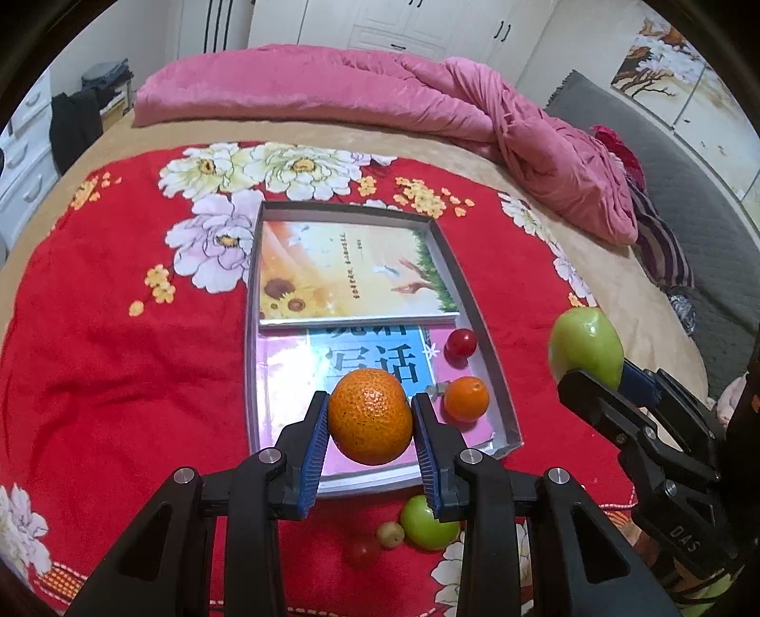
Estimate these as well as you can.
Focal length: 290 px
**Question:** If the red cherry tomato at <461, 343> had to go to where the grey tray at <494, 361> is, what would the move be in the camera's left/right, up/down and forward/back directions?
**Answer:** 3.5 cm right; 1.8 cm down; 0.4 cm back

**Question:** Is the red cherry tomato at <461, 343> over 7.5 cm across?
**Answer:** no

